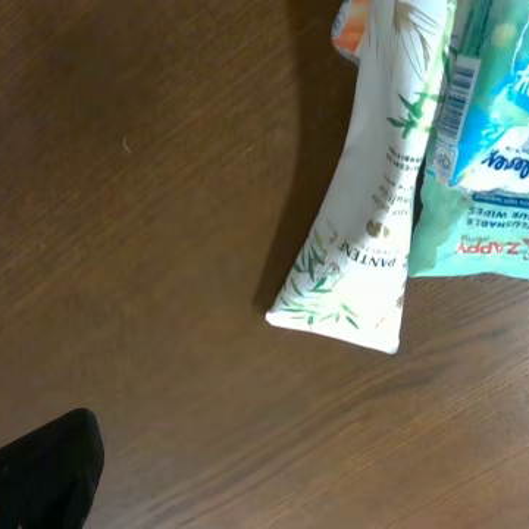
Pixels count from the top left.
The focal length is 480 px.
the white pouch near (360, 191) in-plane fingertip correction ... Right 1.1 cm / up 0.8 cm
